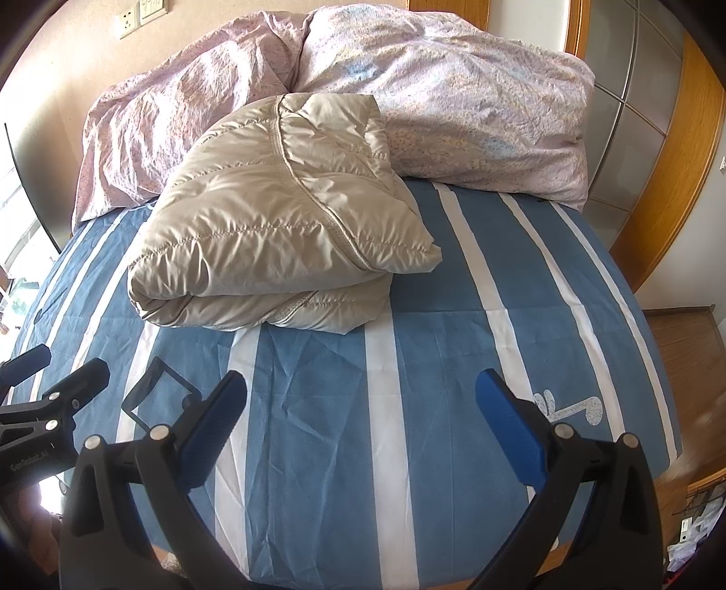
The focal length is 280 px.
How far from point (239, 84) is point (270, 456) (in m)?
0.534

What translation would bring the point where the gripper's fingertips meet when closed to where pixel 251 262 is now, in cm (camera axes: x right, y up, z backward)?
(-7.9, 6.1, -5.7)

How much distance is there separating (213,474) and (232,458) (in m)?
0.024

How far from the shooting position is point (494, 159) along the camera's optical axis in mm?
393

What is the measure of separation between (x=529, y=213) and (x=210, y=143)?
19.92 inches

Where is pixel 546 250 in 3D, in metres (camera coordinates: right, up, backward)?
(0.284, 0.071, -0.360)

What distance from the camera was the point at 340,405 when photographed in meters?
0.225

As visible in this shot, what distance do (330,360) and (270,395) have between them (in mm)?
64

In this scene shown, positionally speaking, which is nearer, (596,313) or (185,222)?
(185,222)

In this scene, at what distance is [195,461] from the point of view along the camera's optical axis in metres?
0.062

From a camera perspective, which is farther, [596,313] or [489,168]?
[489,168]

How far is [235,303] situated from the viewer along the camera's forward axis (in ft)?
0.738

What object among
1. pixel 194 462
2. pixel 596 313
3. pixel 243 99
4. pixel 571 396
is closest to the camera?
pixel 194 462

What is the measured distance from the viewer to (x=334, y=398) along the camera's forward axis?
0.229 m

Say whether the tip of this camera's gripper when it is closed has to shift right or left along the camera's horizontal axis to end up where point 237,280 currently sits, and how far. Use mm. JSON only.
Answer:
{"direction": "left", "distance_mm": 93}

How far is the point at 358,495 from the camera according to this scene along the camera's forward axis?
0.177 metres

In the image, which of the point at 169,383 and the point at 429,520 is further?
the point at 169,383

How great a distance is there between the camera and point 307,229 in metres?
0.193

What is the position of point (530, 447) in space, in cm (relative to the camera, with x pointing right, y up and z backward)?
(5.1, -4.5, -6.4)

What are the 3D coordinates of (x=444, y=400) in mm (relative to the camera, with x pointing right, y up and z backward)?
(73, -91, -227)

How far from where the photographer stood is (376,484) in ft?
0.601

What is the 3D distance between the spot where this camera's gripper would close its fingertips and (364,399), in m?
0.112

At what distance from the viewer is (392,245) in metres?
0.211

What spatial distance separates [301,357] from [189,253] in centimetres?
13.6

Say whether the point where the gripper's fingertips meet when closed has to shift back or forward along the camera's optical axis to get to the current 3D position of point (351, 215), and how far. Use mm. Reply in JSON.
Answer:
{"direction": "forward", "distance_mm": 74}

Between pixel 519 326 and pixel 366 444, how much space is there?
0.205m

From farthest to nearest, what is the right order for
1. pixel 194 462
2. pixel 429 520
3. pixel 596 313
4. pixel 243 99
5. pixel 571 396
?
pixel 243 99
pixel 596 313
pixel 571 396
pixel 429 520
pixel 194 462
